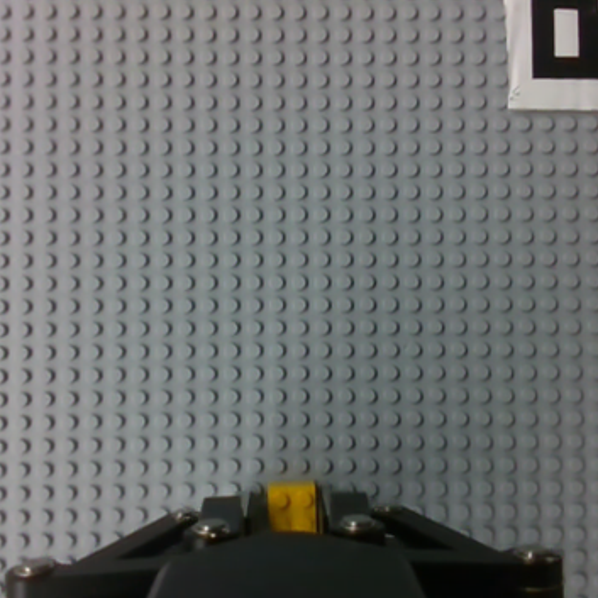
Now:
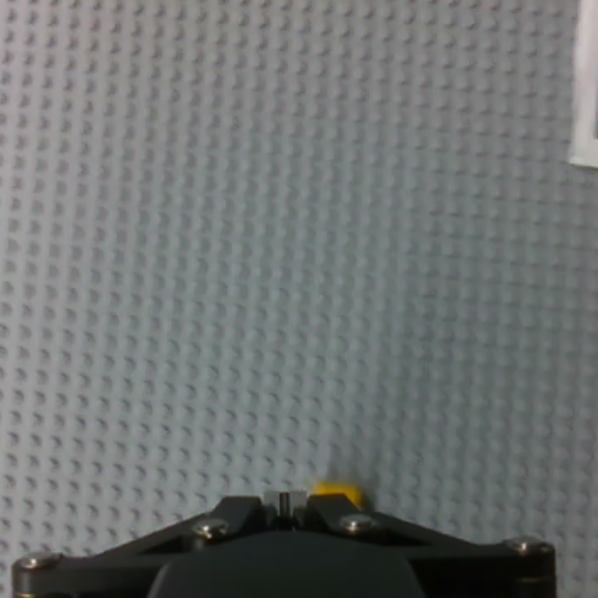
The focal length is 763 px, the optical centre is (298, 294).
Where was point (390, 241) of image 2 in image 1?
[326, 212]
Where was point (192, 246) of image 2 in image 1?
[112, 240]
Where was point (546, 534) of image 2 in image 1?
[523, 505]
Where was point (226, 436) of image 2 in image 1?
[171, 440]
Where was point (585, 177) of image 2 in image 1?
[526, 121]
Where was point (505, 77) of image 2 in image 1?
[430, 23]
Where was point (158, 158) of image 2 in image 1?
[65, 148]
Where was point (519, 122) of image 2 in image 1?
[450, 71]
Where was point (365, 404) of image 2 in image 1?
[317, 389]
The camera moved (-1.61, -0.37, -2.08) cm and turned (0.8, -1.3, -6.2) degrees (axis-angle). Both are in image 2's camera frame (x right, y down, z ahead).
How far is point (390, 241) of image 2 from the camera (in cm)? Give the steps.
In image 1: (326, 212)
Lens distortion: small
Without the rotation = (326, 212) rotated by (-0.8, 1.3, 6.2) degrees = (351, 227)
Disparity in x = 351 - 390 = -39 px
Pixels from centre = 351 - 298 = 53 px
Depth = (focal length * move right - pixels from centre * move ahead) / disparity = (763 * (-1.61) - 53 * (-2.08)) / (-39) = (-1228.43 - (-110.24)) / (-39) = -1118.19 / (-39) = 28.7 cm
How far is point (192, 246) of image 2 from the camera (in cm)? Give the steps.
In image 1: (112, 240)
Lens distortion: small
Without the rotation = (112, 240) rotated by (-0.8, 1.3, 6.2) degrees = (137, 232)
Disparity in x = 137 - 192 = -55 px
Pixels from centre = 137 - 298 = -161 px
Depth = (focal length * move right - pixels from centre * move ahead) / disparity = (763 * (-1.61) - (-161) * (-2.08)) / (-55) = (-1228.43 - 334.88) / (-55) = -1563.31 / (-55) = 28.4 cm
